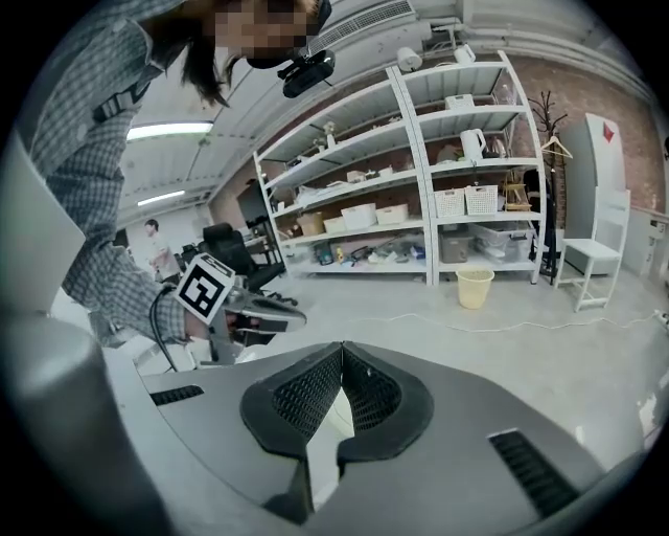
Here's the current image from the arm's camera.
[INFO] closer to camera (the spot at (x=307, y=196) vs the spot at (x=347, y=329)): spot at (x=347, y=329)
[INFO] the spot at (x=368, y=235) to the spot at (x=464, y=338) dist (cm): 169.8
[INFO] camera range to the spot at (x=462, y=171) (cm): 119.9
[INFO] extra camera distance the spot at (x=368, y=235) compared to the spot at (x=364, y=170) (cm): 35.8
[INFO] the spot at (x=307, y=196) ↔ the spot at (x=364, y=170) distance (cm): 78.9
[INFO] how much farther the spot at (x=361, y=331) is than the spot at (x=464, y=338) (cm): 32.4
